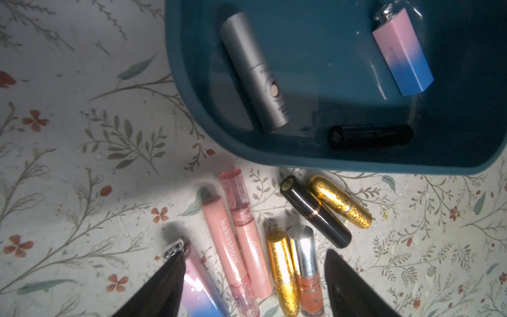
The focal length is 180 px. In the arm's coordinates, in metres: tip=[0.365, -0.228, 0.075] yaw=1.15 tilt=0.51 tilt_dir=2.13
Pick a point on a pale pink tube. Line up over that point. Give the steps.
Pale pink tube: at (214, 208)
Going straight down, the gripper lands at: (237, 226)
Offset right in the picture ≈ -0.017 m
Offset up in the picture ≈ 0.015 m
Picture right, in the arm's axes = (cos(yaw), sin(yaw)) = (cos(1.15), sin(1.15)) = (0.408, 0.913)
Picture up, in the arm's axes = (-sin(yaw), cos(yaw)) = (-0.913, 0.408)
Move = offset right × picture right + offset up × picture up = -0.017 × (0.408, 0.913) + 0.015 × (-0.913, 0.408) = (-0.021, -0.009) m
Target = tip + move = (0.365, -0.228) + (-0.021, -0.009) = (0.344, -0.237) m
Length of the move = √((-0.021)² + (-0.009)²) = 0.023 m
Already lined up (within 0.02 m)? 0.023 ≥ 0.02, so no
